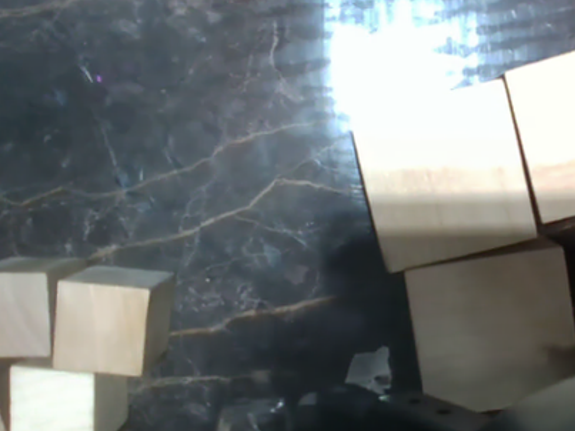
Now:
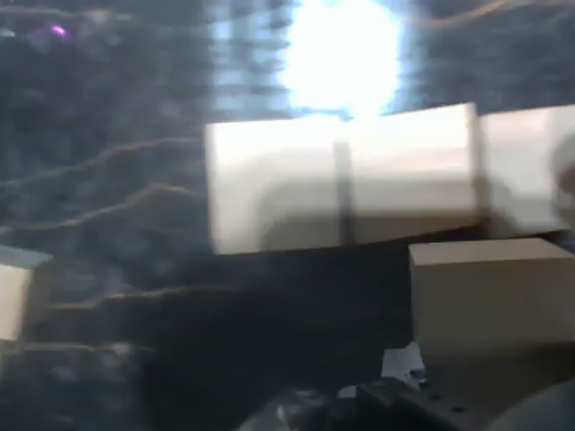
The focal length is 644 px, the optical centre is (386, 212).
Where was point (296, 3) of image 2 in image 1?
out of view
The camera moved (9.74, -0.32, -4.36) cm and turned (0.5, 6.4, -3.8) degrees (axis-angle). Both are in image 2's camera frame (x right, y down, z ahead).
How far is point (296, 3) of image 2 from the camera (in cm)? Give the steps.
Same point in image 1: out of view, so can't triangulate
Depth ≈ 28.7 cm
